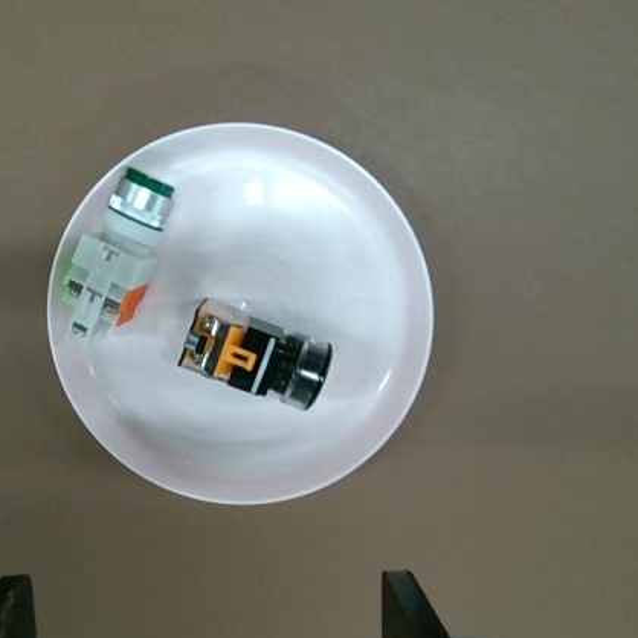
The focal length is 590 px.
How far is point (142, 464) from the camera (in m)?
0.306
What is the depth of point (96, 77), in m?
0.272
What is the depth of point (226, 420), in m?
0.311
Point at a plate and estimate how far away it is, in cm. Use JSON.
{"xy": [284, 232], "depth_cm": 28.3}
